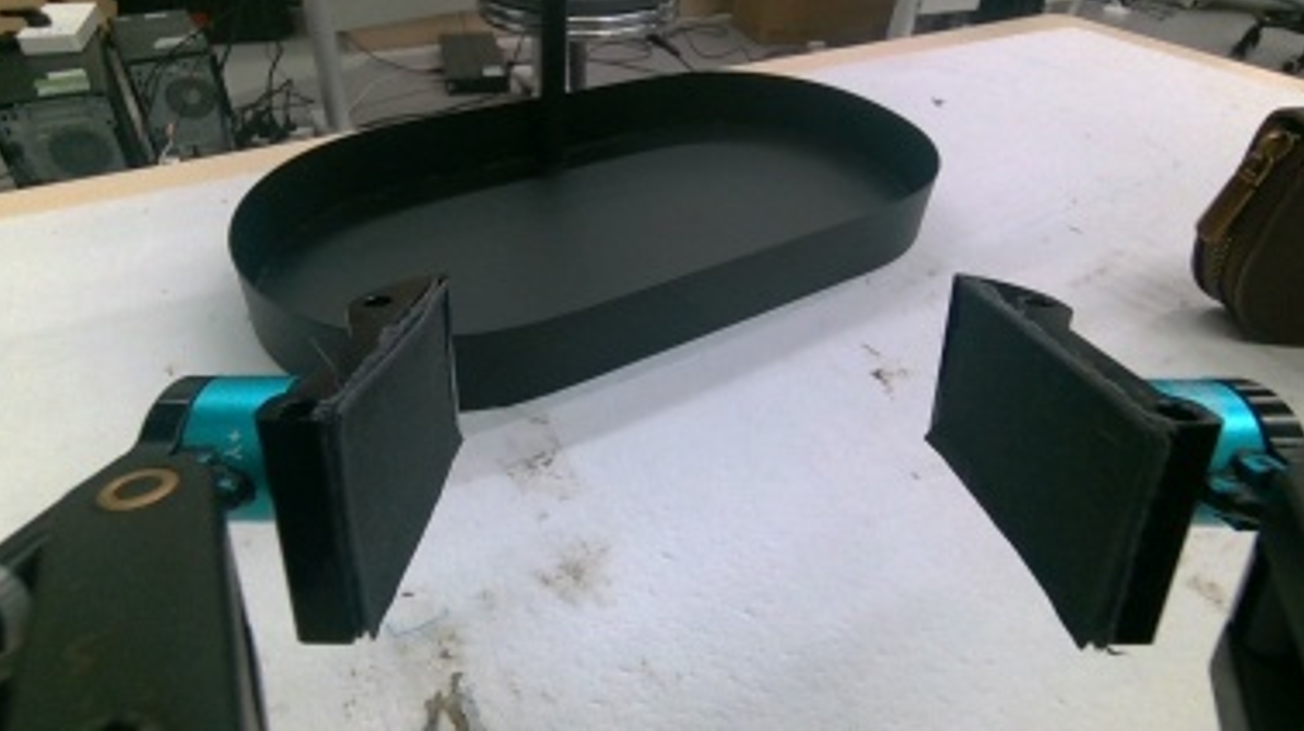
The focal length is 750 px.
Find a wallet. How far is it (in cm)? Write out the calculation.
Position in the image: (1291, 243)
Edge pixels: (1276, 112), (1276, 343)
Size in pixels = 343 - 112 = 231 px
Physical size ≈ 8.5 cm
Distance from the camera = focal length · physical size / size in pixels = 750 · 8.5 / 231 = 27.6 cm
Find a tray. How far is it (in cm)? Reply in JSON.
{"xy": [591, 229], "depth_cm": 32.0}
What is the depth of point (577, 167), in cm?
36.3
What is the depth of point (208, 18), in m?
2.29
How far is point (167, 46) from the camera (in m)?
1.37
